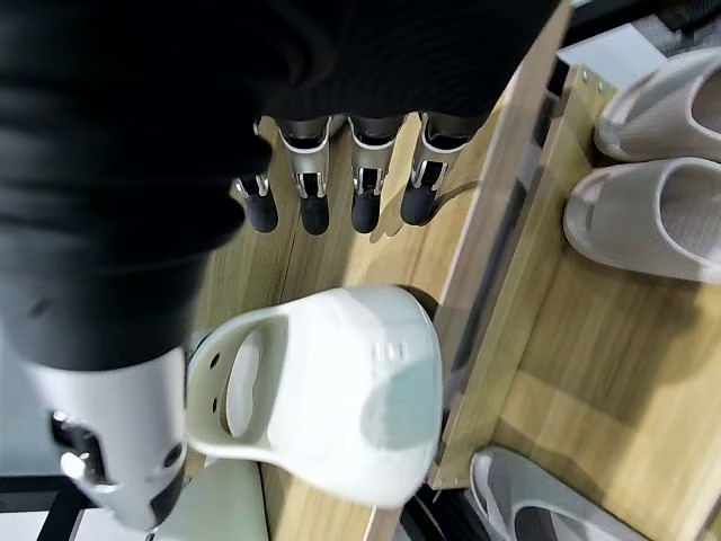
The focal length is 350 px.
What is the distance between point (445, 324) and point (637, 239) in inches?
9.99

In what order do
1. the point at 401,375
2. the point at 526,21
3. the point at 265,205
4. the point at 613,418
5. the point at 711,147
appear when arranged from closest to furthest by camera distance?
the point at 526,21 < the point at 401,375 < the point at 265,205 < the point at 711,147 < the point at 613,418

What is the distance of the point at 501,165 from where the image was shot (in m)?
0.13

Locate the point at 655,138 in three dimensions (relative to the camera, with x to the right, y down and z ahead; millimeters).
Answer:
(244, -117, 277)

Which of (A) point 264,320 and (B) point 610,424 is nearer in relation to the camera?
(A) point 264,320

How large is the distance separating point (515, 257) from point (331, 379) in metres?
0.31

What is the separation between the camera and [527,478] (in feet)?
1.22

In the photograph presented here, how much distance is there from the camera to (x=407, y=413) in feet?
0.37

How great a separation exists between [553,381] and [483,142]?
35.5 cm

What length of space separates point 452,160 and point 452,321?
0.06m

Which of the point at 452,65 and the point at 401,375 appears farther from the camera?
the point at 401,375

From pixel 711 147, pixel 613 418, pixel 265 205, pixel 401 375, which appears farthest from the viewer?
pixel 613 418

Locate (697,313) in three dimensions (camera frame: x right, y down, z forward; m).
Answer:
(0.293, 0.022, 0.293)

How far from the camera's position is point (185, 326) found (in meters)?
0.07

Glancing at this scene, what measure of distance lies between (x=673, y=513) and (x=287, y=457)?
1.184 feet

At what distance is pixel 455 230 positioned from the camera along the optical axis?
0.437 ft

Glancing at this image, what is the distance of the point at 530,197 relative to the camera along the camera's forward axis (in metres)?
0.35

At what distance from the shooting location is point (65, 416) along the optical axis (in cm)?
6.0

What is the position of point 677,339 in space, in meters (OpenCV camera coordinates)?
(0.286, 0.045, 0.304)

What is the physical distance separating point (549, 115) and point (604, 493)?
36.6cm

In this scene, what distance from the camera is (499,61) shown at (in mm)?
69

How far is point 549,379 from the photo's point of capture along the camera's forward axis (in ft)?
1.29

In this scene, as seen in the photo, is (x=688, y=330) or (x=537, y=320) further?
(x=537, y=320)
